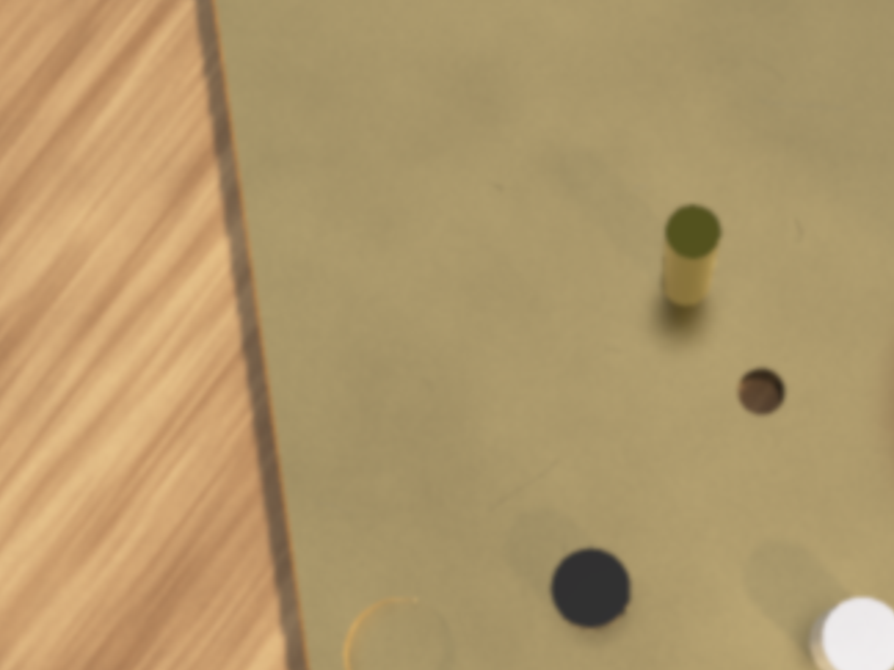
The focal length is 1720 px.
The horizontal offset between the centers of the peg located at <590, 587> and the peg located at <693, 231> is 0.052 m.
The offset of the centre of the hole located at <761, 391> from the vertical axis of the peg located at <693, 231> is 0.022 m.
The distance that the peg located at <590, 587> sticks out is 0.013 m.
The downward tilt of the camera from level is 77°.
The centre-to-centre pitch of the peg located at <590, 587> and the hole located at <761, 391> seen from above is 0.042 m.
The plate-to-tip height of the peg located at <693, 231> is 0.029 m.
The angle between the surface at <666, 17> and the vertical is 90°.
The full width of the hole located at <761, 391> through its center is 0.008 m.
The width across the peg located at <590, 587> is 0.012 m.
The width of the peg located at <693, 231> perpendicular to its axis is 0.008 m.
